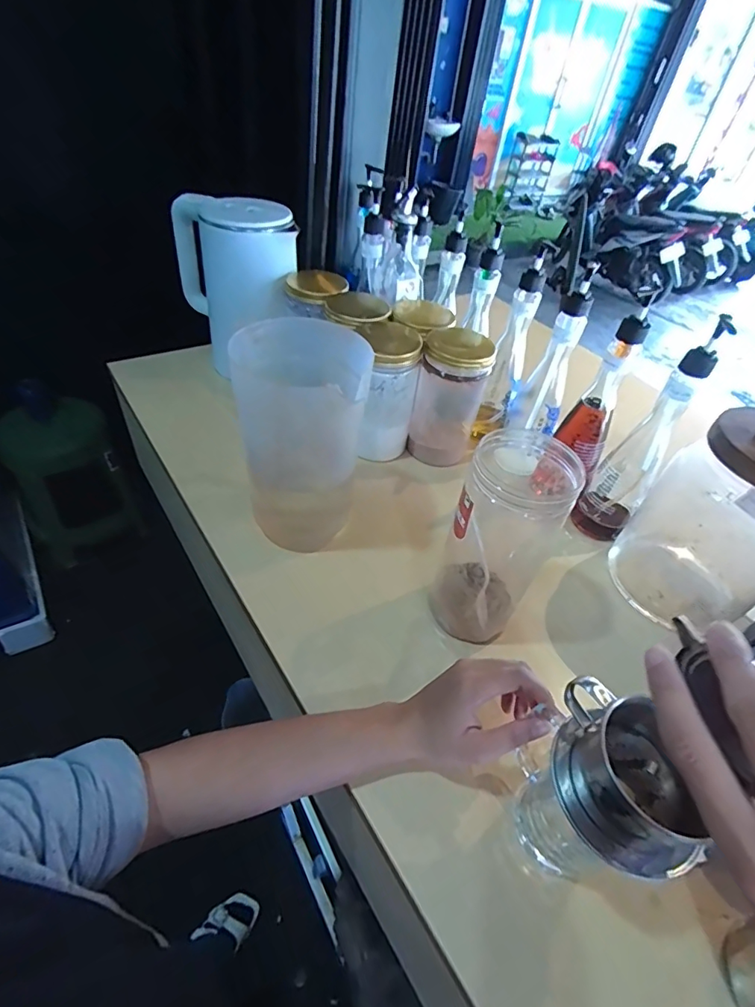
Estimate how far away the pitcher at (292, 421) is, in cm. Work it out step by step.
Edges: (299, 318), (299, 553)
Real span ≈ 25.2 cm
Apparent span = 553 - 318 = 235 px
Focal length ≈ 480 px
Distance from the camera = focal length × real span / apparent span = 480 × 25.2 / 235 = 51.5 cm
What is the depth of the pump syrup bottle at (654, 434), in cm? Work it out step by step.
Edges: (730, 317), (585, 535)
Real span ≈ 30.2 cm
Apparent span = √((730 - 585)² + (535 - 317)²) = 262 px
Distance from the camera = focal length × real span / apparent span = 480 × 30.2 / 262 = 55.3 cm
